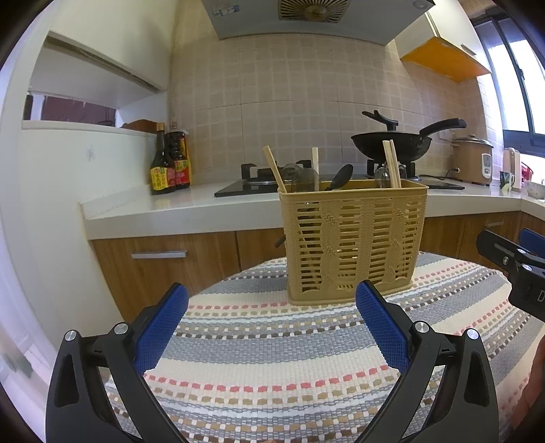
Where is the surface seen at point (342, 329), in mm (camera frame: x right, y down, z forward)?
(79, 117, 207)

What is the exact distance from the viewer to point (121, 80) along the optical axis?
0.515 metres

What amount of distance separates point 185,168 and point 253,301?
0.693m

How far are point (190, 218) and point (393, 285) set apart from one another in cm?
35.2

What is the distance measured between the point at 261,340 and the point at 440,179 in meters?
1.050

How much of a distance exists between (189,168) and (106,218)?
51.4cm

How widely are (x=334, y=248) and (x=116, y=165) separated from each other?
2.163ft

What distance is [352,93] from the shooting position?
2.655 ft

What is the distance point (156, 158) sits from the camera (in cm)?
65.9

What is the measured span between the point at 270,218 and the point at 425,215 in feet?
1.098

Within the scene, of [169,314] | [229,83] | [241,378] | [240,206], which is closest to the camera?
[169,314]

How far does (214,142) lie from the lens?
0.881 m

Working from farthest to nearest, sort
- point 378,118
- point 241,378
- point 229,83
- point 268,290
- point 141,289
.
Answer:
point 229,83 > point 378,118 > point 141,289 > point 268,290 > point 241,378

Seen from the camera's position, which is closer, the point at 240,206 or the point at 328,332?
the point at 328,332

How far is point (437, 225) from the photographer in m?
0.387

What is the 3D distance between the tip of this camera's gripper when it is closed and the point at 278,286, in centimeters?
18.3

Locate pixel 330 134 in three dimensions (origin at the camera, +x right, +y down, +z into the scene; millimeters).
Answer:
(270, -421, 875)

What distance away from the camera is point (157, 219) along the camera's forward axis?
1.200 ft

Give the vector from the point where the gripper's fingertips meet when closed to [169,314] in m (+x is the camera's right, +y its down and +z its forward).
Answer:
(-0.046, 0.005, -0.050)

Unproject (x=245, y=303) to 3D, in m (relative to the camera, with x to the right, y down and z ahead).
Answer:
(-0.036, 0.106, 0.270)

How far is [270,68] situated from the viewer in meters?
0.778

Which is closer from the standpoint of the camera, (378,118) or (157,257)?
(157,257)

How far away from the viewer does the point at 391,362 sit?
0.058 m

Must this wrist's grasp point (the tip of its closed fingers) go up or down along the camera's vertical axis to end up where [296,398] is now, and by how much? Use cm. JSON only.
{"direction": "down", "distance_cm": 11.4}

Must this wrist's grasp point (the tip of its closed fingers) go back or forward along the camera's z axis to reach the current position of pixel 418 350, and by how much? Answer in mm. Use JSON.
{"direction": "back", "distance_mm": 84}

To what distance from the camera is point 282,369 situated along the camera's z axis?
0.549 feet
